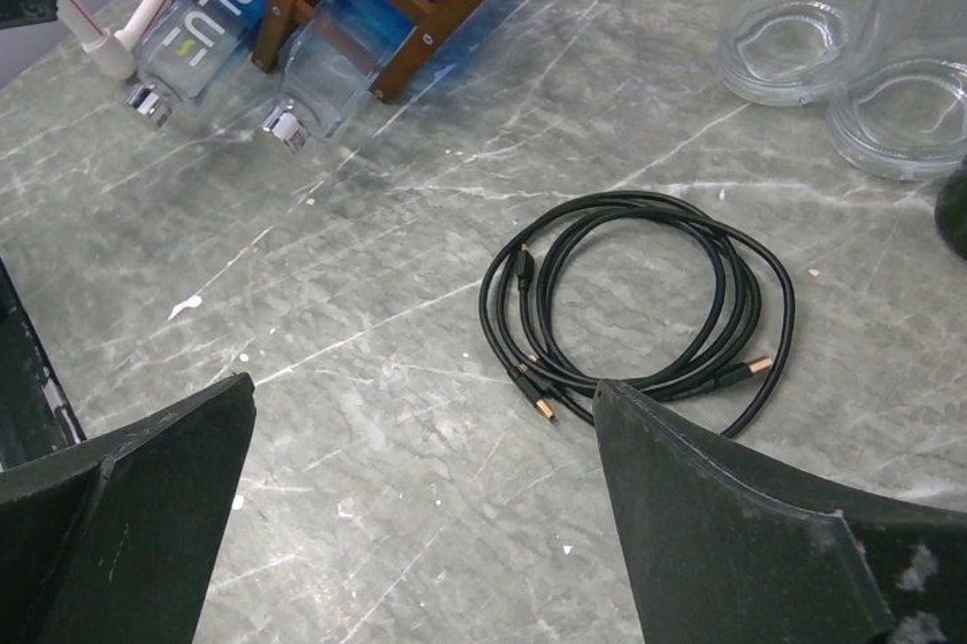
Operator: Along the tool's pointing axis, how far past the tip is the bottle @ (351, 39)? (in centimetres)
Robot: 35.2
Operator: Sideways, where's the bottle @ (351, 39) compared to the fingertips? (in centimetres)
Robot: left 6.4
